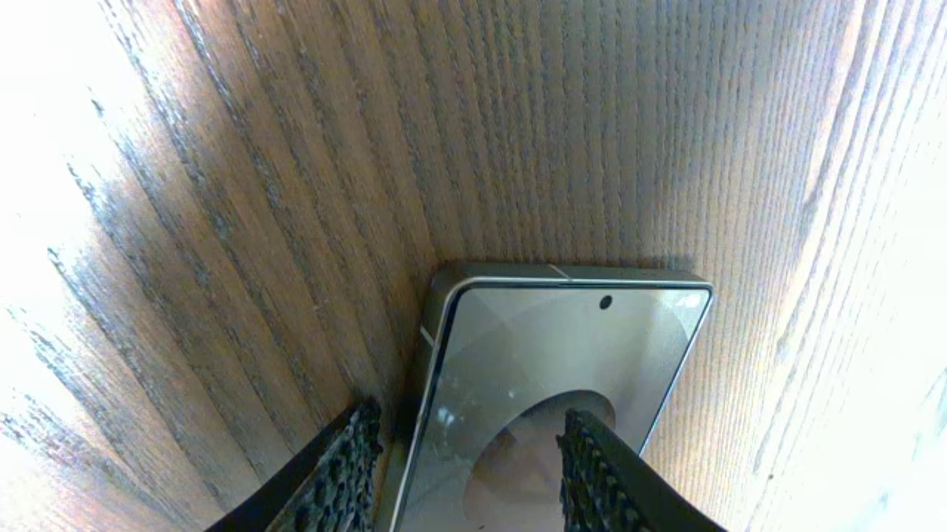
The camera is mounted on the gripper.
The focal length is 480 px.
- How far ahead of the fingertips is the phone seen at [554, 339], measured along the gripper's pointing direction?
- Approx. 1.6 cm.
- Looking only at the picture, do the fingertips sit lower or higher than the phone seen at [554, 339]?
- Lower.
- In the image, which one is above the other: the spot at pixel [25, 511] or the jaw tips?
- The jaw tips.
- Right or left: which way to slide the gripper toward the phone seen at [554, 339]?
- Right.
